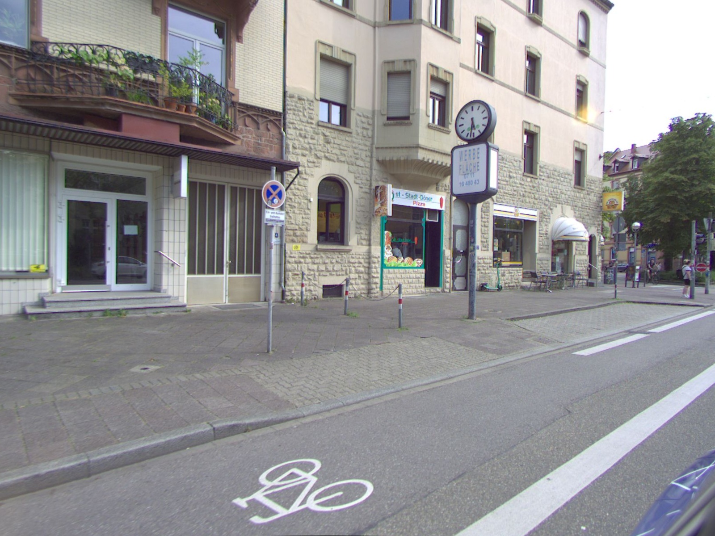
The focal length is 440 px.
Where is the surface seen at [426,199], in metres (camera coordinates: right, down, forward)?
(2.38, -2.32, 15.74)

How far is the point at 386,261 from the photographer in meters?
14.8

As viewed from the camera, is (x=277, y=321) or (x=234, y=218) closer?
(x=277, y=321)

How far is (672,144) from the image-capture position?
37.8 meters

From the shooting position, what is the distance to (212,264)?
11215mm

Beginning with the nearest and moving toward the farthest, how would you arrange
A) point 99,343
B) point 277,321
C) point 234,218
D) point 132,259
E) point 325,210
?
point 99,343
point 277,321
point 234,218
point 132,259
point 325,210

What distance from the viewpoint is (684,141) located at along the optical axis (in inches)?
1466

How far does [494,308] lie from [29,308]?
35.8ft

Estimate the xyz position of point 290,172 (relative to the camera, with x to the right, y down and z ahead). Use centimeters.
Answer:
(-190, -258, 1235)

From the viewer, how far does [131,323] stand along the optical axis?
819 centimetres

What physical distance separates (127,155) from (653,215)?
42771 millimetres

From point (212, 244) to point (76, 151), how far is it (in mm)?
3597

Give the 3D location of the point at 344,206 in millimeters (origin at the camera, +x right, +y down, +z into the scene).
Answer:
(-433, -1875, 14048)

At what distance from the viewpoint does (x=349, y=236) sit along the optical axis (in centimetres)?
1388

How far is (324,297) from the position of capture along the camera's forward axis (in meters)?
13.1

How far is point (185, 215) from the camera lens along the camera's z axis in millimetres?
10718

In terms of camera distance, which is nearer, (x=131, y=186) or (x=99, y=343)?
(x=99, y=343)

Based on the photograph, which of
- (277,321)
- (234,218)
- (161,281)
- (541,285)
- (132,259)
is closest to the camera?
(277,321)

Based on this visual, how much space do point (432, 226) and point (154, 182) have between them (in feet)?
33.0

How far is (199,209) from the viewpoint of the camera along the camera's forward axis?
35.9 ft

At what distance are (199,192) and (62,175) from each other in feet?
11.3

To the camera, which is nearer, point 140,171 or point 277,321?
point 277,321

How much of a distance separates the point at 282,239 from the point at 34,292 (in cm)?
585
